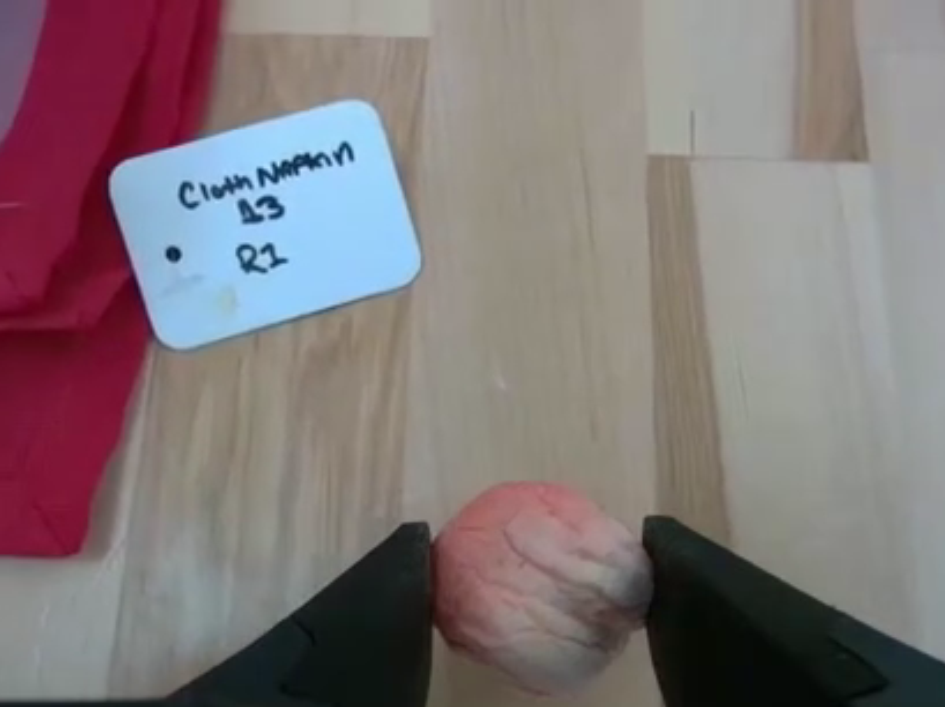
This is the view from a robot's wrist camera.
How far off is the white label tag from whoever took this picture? about 13.6 cm
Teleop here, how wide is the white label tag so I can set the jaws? about 5.0 cm
